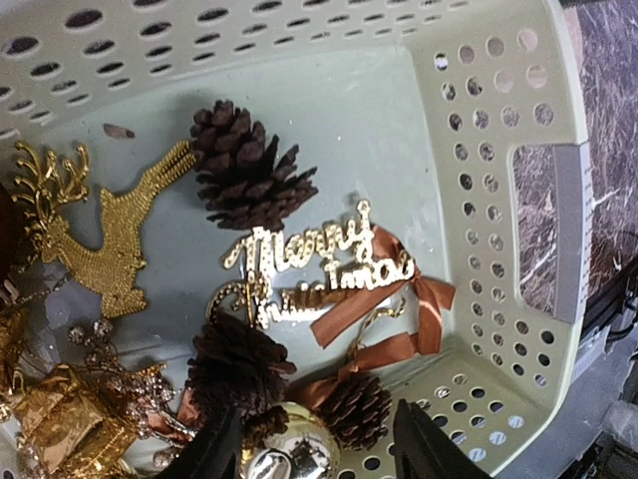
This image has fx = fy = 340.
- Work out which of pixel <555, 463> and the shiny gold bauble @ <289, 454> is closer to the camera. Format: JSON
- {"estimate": "shiny gold bauble @ <289, 454>"}
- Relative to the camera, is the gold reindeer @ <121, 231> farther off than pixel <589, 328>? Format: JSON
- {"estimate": false}
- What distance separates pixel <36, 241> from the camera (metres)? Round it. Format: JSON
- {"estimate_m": 0.10}
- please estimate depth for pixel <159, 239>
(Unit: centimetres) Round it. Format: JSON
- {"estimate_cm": 13}
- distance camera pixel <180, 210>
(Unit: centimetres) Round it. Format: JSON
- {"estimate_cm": 13}
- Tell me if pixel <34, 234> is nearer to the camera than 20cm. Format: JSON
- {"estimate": true}
